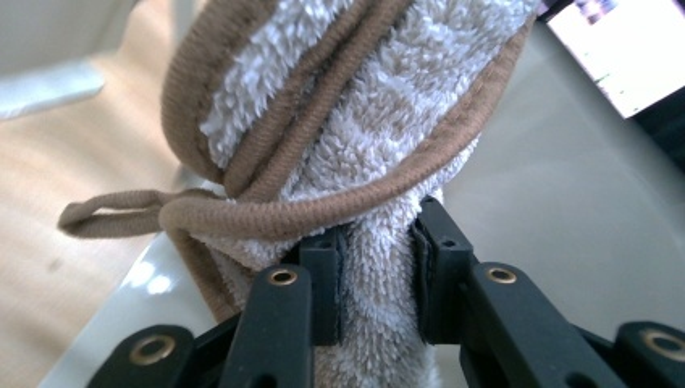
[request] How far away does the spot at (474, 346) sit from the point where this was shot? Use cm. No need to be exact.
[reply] Its depth is about 7 centimetres.
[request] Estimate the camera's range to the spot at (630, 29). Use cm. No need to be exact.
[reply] About 146 centimetres.
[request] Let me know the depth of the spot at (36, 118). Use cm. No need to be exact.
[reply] About 16 centimetres.
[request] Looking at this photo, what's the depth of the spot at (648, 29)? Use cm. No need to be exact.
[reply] Maybe 144 centimetres.
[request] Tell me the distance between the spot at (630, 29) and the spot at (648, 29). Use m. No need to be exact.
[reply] Approximately 0.06 metres.
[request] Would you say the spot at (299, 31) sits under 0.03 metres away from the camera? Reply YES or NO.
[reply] NO
